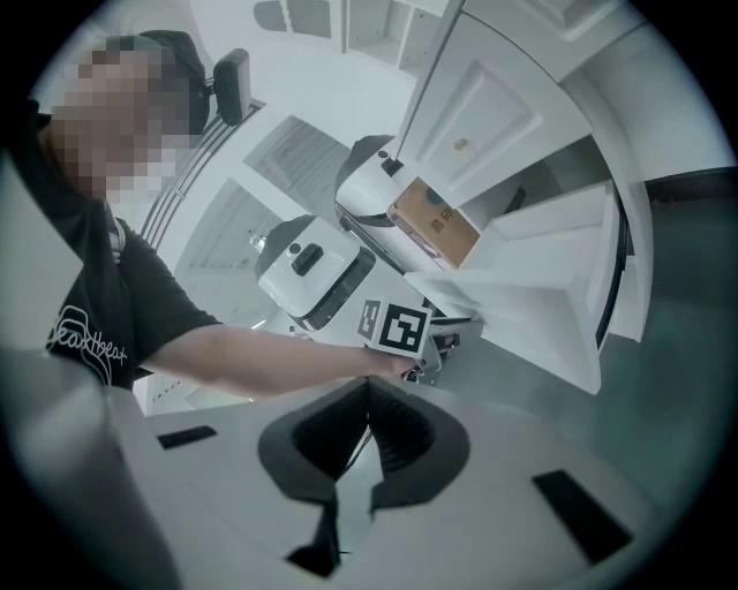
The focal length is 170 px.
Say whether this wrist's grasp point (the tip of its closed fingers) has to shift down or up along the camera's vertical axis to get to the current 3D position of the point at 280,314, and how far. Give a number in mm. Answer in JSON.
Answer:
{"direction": "down", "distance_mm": 550}

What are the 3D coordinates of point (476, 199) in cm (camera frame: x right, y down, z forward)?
(30.6, -27.6, 41.3)

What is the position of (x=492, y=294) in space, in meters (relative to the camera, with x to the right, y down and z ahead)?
(0.146, -0.003, 0.180)

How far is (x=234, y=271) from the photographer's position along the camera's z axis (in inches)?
110.02

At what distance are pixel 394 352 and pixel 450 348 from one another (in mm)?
97

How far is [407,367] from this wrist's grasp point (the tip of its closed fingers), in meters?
0.142

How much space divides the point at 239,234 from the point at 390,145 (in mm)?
2773

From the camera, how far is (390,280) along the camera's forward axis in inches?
34.29

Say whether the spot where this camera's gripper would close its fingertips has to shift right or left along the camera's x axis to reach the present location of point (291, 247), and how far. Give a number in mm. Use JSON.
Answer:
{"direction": "left", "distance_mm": 352}

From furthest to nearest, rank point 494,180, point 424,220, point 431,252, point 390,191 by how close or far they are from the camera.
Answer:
point 390,191, point 431,252, point 424,220, point 494,180

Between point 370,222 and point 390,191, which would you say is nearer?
point 390,191

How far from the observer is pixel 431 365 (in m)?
0.219

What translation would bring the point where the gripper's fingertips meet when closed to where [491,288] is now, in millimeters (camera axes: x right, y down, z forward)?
(145, -62, 67)

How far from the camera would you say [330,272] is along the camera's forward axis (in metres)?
0.785

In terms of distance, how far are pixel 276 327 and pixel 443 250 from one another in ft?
21.225

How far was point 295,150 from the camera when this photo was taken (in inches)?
78.97

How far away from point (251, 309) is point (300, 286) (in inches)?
204.11

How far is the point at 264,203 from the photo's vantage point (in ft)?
4.552

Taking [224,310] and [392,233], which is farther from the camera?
[224,310]

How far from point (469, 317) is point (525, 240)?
0.837ft

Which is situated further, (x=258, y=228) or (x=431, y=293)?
(x=258, y=228)

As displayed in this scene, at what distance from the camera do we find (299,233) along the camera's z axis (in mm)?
770

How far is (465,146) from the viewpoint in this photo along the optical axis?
0.793ft

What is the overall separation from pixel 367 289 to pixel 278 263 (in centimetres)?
42.9

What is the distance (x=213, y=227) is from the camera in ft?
5.963

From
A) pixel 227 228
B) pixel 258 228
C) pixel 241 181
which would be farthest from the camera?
pixel 258 228

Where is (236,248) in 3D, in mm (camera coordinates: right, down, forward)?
(-2284, -844, 2549)
